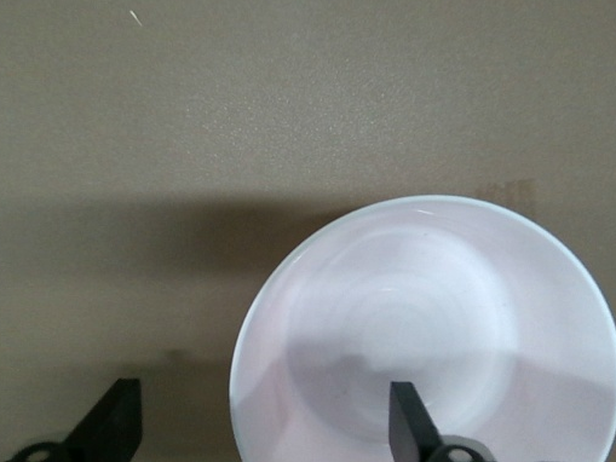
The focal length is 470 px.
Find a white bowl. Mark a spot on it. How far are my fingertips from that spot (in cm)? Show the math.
Where the fingertips would meet: at (266, 394), depth ~ 16.4 cm
White bowl: at (443, 293), depth ~ 18.3 cm
Forward = object depth - fingertip depth = 18.3 - 16.4 = 1.9 cm
Right of the fingertips ~ 6.8 cm
Down from the fingertips ~ -3.2 cm
Total distance = sqrt(forward**2 + right**2 + down**2) = sqrt(1.9**2 + 6.8**2 + (-3.2)**2) = 7.8 cm
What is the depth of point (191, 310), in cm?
18.2
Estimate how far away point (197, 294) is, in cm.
18.2
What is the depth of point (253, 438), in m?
0.149
